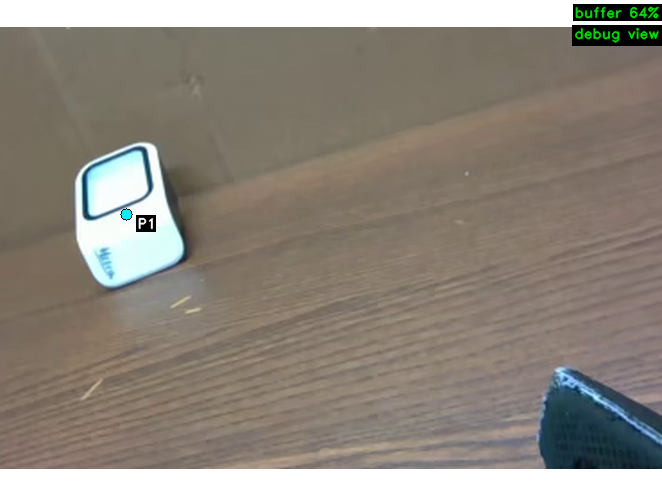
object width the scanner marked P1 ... 9.5cm
